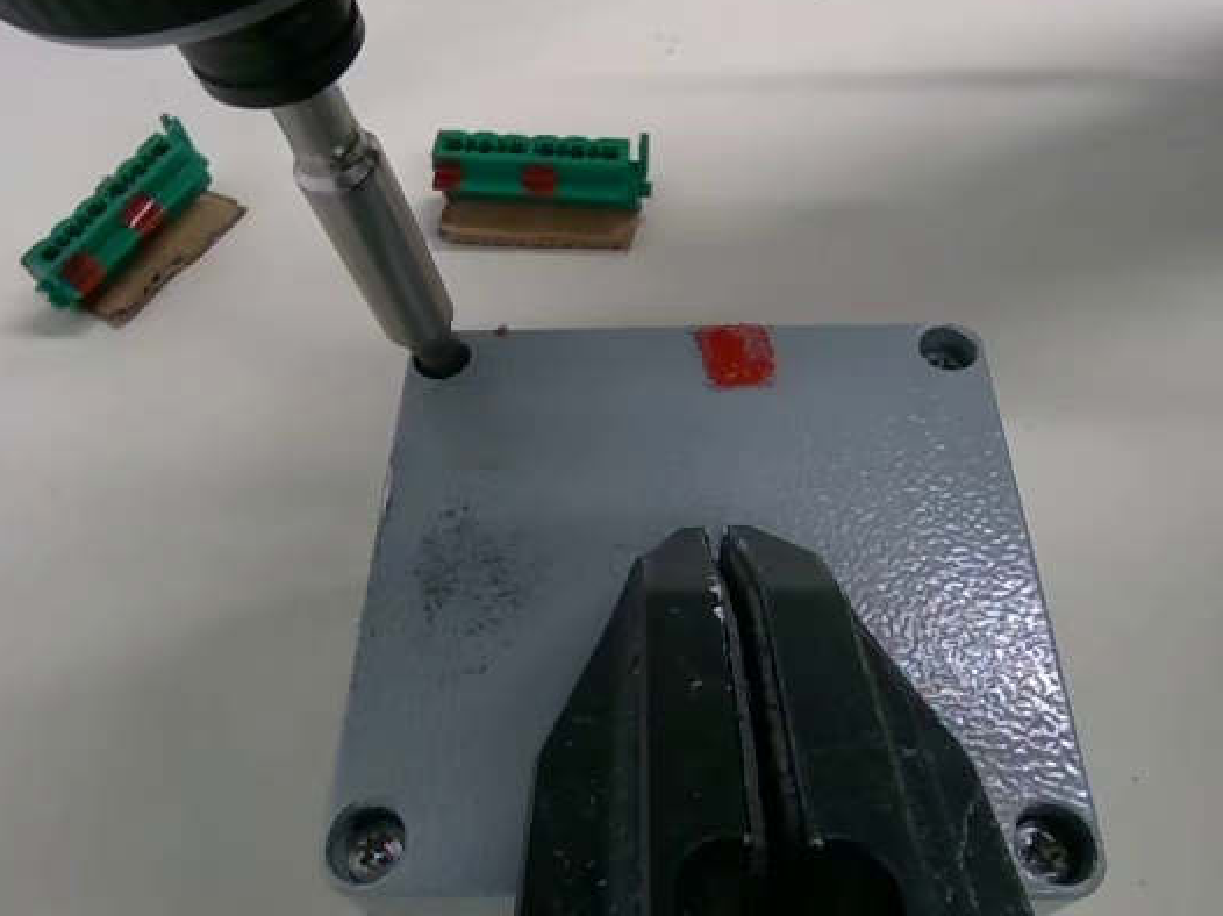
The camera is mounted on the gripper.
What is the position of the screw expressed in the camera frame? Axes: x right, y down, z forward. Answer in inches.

[-0.9, 1.3, 3.3]

